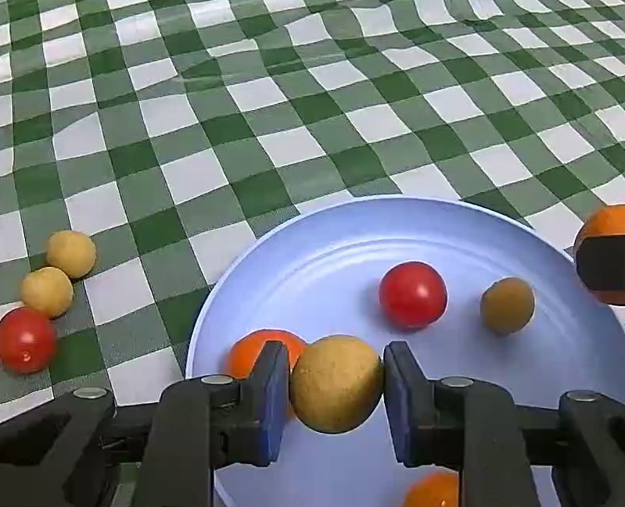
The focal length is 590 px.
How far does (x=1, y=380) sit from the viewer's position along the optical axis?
24.8 cm

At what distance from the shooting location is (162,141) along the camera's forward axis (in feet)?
1.145

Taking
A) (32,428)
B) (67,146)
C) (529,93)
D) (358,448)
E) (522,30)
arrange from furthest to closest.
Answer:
(522,30), (529,93), (67,146), (358,448), (32,428)

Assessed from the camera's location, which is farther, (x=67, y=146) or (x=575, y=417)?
(x=67, y=146)

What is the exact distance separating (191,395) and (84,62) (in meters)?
0.377

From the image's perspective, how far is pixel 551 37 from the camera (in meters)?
0.465

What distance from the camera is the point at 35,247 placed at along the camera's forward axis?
300 millimetres

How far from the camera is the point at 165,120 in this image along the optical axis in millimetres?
361

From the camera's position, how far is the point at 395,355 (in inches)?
5.21

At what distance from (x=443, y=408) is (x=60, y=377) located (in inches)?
8.19

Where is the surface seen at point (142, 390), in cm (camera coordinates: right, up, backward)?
(-7.7, -6.2, -25.1)

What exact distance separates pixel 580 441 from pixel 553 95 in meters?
0.383

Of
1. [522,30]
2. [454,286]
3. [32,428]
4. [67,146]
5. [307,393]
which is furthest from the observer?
[522,30]

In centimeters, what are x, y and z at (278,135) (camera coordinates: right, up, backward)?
(-2.2, 7.3, -35.7)

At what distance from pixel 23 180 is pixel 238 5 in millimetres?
232

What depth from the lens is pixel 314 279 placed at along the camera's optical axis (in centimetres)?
28.8

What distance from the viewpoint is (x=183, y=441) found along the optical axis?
0.082 metres

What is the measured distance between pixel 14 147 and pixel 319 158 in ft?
0.653

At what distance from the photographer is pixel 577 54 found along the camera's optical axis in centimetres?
44.8

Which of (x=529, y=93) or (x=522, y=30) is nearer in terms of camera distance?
(x=529, y=93)

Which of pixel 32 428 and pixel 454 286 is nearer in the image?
pixel 32 428

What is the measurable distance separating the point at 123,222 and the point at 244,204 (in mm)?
68

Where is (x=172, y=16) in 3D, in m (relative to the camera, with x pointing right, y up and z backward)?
(-0.115, 0.190, -0.433)
